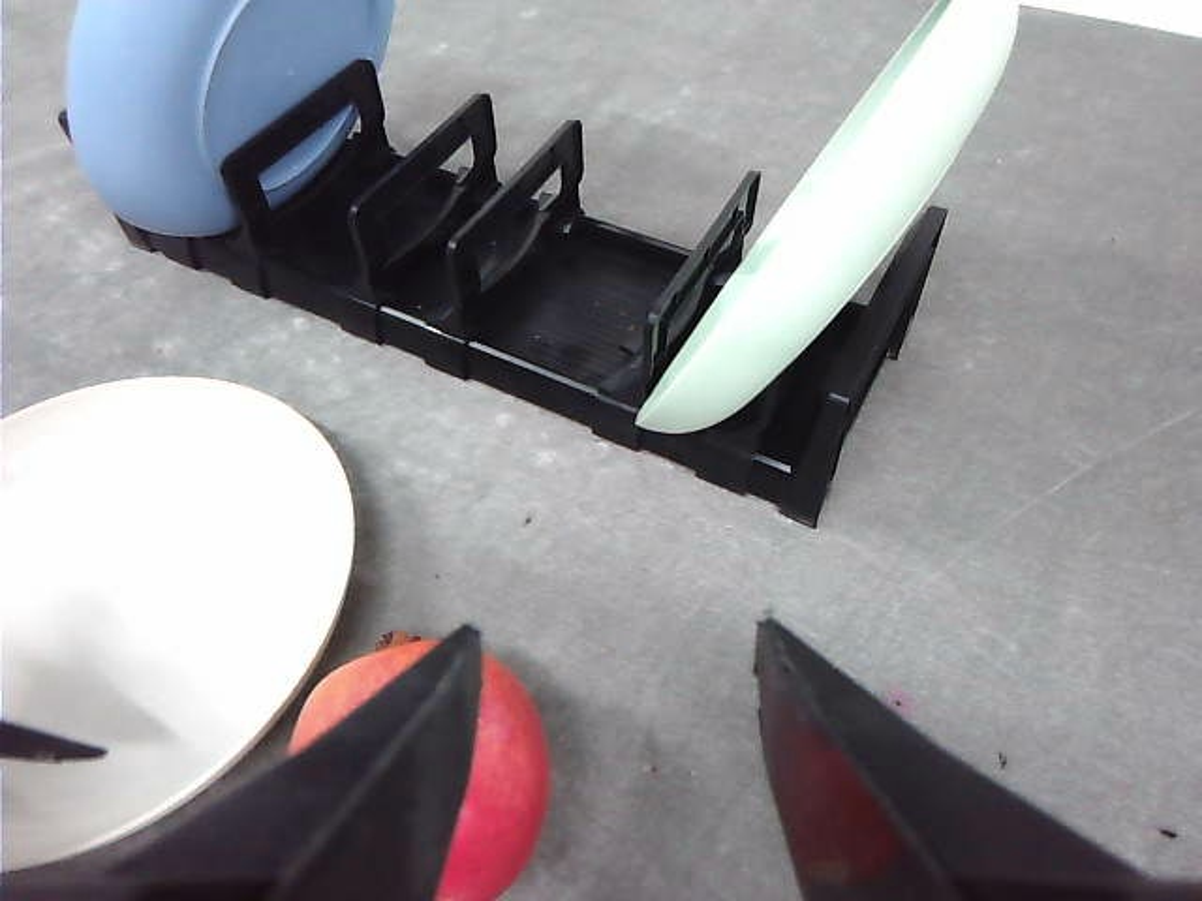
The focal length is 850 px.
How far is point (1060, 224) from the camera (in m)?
0.46
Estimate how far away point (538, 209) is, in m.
0.43
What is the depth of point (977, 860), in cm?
6.9
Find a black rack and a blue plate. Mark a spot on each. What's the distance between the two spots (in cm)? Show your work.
Black rack: at (523, 295), depth: about 42.8 cm
Blue plate: at (177, 79), depth: about 33.3 cm
Gap in the image plane: about 14.1 cm
Depth gap = 42.8 - 33.3 = 9.5 cm
Total distance = sqrt(gap in the image plane^2 + depth gap^2) = sqrt(14.1^2 + 9.5^2) = 17.0 cm
